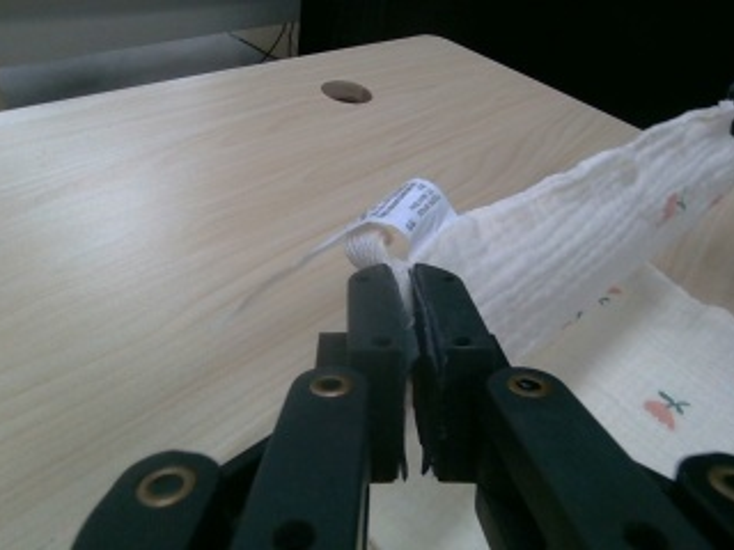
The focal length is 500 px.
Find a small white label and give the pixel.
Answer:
[414, 207]

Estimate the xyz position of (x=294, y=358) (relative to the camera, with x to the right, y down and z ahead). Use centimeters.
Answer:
(-3.5, 4.0, 24.0)

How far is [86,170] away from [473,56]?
48.2 centimetres

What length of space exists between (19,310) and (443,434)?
233 mm

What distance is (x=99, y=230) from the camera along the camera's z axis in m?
0.277

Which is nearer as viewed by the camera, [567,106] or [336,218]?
[336,218]

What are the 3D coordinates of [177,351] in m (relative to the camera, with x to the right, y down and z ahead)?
(-0.088, 0.036, 0.230)

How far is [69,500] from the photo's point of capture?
0.576 ft

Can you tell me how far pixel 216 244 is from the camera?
0.943ft

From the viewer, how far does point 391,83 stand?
507mm

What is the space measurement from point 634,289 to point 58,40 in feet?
4.872

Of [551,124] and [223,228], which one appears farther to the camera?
[551,124]

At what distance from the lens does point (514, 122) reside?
493mm

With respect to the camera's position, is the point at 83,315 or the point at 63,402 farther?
the point at 83,315

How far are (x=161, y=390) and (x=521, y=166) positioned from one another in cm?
34.1

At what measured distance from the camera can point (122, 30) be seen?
4.500 ft

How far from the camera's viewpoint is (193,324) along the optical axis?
0.794 feet

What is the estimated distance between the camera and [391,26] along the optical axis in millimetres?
1222
